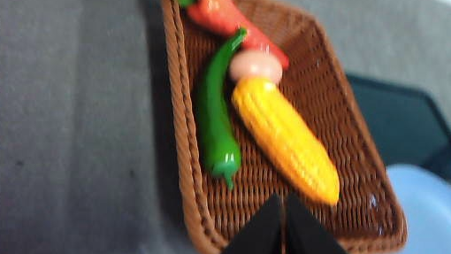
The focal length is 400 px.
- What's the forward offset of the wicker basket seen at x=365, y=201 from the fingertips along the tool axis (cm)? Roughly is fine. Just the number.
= 21
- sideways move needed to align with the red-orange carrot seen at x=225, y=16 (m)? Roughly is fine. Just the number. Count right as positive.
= -0.06
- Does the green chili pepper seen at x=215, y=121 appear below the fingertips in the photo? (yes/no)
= no
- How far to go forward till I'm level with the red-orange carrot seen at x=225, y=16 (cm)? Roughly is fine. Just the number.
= 30
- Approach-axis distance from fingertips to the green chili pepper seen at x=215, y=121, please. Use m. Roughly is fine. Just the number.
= 0.21
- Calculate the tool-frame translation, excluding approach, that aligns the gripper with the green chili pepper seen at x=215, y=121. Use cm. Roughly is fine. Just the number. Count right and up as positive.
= [-6, -6]
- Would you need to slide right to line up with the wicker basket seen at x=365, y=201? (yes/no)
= yes
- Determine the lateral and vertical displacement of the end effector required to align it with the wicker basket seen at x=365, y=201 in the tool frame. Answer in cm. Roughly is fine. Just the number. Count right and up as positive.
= [7, -14]
